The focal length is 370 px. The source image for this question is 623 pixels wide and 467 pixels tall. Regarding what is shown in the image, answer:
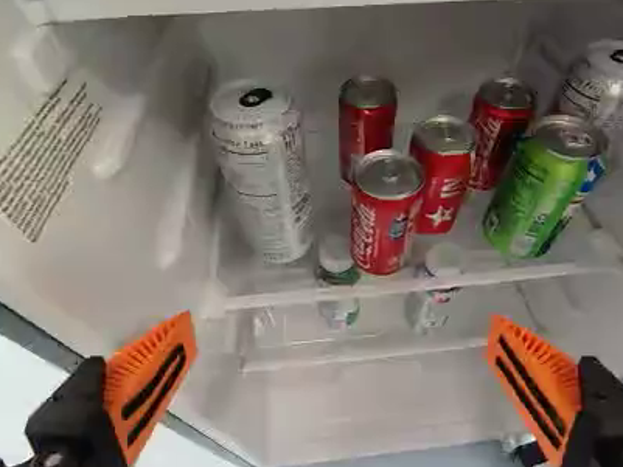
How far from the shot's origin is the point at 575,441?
4.20 inches

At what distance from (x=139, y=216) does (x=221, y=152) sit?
67 millimetres

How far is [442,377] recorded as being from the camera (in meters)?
0.628

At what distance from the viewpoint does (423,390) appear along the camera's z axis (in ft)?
2.032

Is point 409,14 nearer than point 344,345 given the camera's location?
Yes

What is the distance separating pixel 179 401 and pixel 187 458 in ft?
1.287

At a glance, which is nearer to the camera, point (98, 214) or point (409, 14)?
point (98, 214)

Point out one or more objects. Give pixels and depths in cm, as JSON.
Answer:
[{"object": "green can", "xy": [541, 188], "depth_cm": 27.2}, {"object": "silver-white can", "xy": [609, 86], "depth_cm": 25.8}, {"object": "shelf", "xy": [418, 281], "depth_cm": 33.3}, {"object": "tall white can", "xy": [263, 174], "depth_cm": 27.1}]

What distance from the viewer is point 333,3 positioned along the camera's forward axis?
6.26 inches

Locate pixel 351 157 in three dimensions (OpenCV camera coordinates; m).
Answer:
(0.042, -0.078, 0.382)

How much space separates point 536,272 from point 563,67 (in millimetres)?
222

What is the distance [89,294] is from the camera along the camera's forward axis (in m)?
0.186

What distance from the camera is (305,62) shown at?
450mm

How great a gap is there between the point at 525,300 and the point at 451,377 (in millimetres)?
217

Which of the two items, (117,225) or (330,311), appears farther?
(330,311)

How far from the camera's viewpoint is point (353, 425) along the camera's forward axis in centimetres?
59.8

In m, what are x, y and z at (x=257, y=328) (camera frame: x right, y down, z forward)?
(-0.069, 0.122, 0.481)

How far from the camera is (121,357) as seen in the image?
0.476ft
